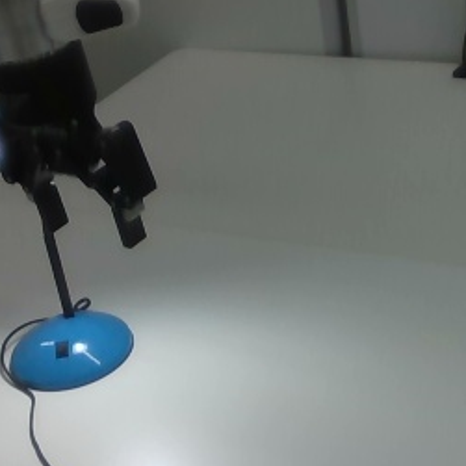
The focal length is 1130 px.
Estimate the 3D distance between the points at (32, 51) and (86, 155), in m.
0.093
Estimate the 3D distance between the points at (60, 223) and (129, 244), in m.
0.093
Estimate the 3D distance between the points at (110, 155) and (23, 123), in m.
0.069
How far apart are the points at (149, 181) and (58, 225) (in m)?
0.128
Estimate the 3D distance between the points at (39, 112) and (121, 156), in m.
0.068
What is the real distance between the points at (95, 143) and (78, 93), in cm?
4.0
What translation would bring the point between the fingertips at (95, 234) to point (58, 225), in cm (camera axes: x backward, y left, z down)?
-2.2, 3.6, -0.9
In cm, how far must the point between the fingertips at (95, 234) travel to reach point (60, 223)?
4.3
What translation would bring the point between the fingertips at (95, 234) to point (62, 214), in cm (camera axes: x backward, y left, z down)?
-2.4, 3.3, -1.9
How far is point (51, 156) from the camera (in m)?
0.892
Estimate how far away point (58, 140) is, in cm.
87.5
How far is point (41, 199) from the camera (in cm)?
94.0
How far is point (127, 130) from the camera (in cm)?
85.2
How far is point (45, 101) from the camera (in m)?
0.835
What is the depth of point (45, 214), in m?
0.945
